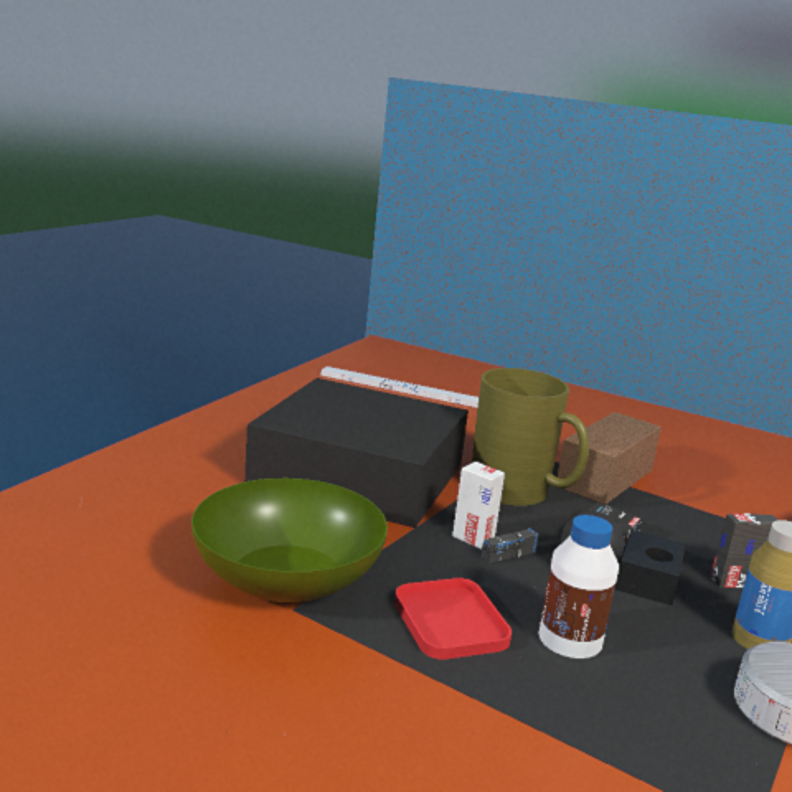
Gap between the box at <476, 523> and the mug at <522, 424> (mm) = 71
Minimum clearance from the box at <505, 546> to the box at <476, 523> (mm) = 13
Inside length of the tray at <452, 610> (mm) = 87
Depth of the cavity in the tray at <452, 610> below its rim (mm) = 8
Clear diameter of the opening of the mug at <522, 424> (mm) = 86
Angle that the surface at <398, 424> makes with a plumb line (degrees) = 90
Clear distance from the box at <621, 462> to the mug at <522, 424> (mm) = 11
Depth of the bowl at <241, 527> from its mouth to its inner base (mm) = 49
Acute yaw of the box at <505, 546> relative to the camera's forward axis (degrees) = 57
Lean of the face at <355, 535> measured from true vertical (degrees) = 40
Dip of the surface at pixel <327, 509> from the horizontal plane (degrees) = 60
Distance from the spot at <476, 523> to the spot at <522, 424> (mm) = 122
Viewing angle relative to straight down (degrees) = 70
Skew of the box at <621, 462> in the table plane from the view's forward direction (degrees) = 35
